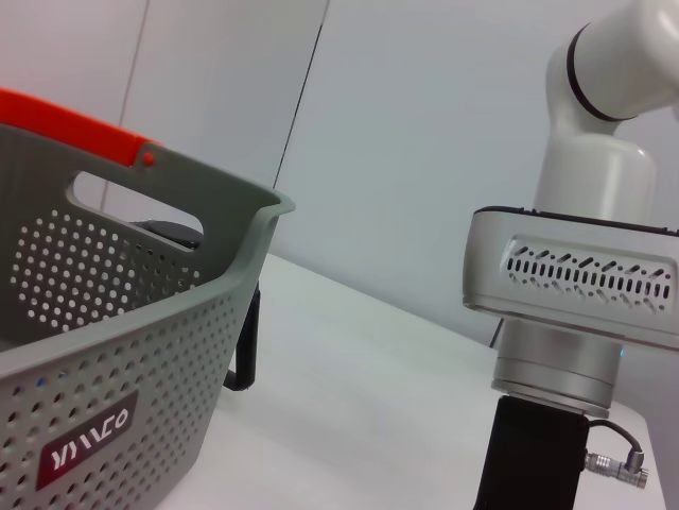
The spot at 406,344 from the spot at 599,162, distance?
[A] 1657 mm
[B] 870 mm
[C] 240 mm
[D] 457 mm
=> [D]
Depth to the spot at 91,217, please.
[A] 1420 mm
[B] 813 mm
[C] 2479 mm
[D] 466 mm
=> [D]
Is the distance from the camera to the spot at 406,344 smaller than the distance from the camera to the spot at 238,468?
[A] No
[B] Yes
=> [A]
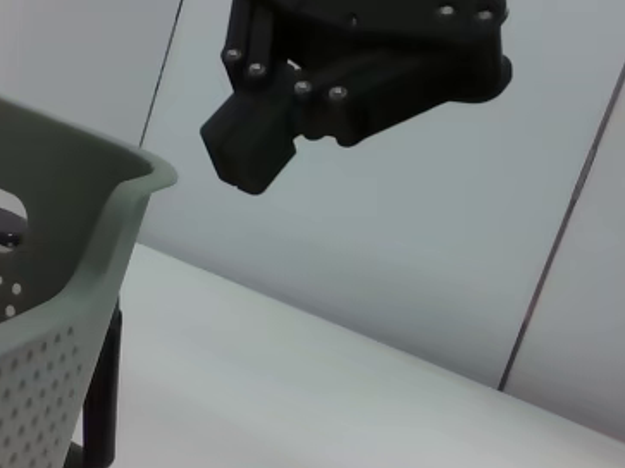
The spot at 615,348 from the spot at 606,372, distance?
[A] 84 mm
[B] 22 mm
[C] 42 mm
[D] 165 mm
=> [B]
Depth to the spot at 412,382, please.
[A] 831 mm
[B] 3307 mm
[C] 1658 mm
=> [A]
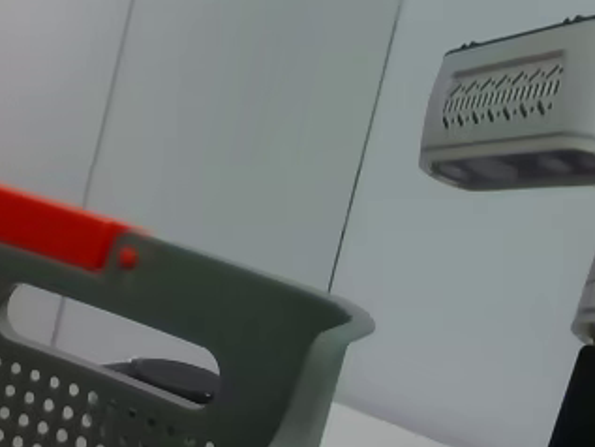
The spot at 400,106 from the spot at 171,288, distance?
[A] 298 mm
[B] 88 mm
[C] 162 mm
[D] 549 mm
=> [D]
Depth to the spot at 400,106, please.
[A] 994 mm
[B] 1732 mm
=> [A]
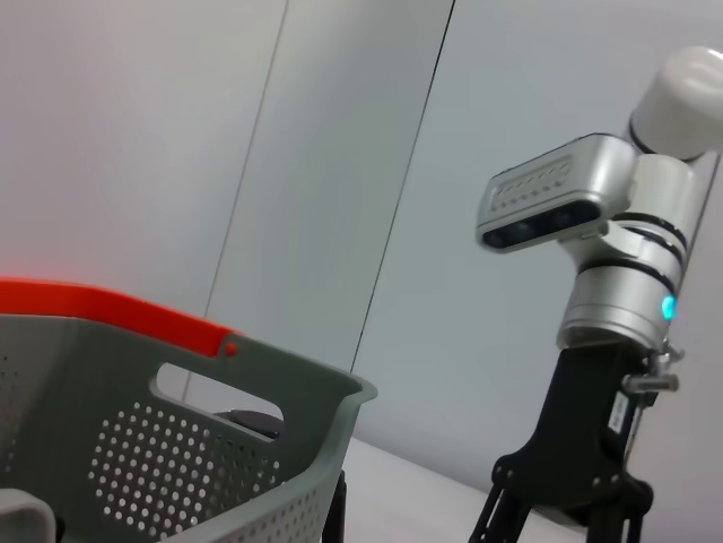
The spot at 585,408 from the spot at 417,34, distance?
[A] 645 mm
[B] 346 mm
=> [A]
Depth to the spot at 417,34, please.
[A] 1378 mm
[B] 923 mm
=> [B]
